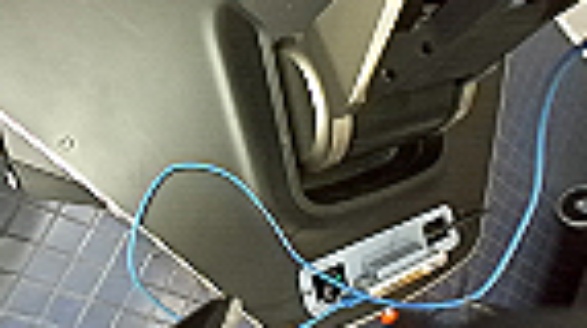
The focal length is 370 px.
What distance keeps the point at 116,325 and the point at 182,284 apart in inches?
4.78

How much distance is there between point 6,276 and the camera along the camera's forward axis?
52.3cm

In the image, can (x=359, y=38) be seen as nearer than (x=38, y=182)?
Yes

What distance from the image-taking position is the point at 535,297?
1.138 metres

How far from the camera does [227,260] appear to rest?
1.115 feet

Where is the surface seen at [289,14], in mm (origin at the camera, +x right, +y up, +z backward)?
(-5, 169, -416)

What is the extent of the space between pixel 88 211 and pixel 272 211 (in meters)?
0.374

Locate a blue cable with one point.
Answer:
(252, 198)

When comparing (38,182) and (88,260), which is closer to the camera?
(38,182)

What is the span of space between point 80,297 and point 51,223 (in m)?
0.128

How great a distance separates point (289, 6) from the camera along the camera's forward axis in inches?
16.44

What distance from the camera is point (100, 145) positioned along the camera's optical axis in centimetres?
30.0

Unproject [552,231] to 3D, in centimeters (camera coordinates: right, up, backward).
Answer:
(79.9, -21.0, -116.2)

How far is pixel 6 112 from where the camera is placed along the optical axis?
27.2 centimetres

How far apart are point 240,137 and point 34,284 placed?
1.467 ft

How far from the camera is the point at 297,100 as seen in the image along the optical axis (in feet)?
1.045

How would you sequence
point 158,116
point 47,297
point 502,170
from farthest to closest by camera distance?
point 502,170 → point 47,297 → point 158,116

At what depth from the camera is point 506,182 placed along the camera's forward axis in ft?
3.444
